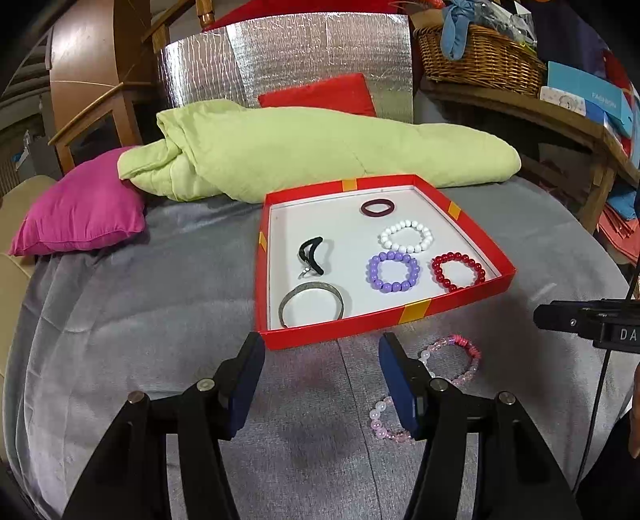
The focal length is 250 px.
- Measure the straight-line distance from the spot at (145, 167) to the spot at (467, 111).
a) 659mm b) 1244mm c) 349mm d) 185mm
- b)
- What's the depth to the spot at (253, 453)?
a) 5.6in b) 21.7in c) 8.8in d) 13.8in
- a)
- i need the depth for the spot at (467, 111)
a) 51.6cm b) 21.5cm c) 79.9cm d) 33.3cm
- c)
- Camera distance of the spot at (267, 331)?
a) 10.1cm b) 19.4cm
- b)
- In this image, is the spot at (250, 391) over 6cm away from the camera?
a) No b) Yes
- b)
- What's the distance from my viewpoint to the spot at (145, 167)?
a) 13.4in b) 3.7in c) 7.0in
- a)
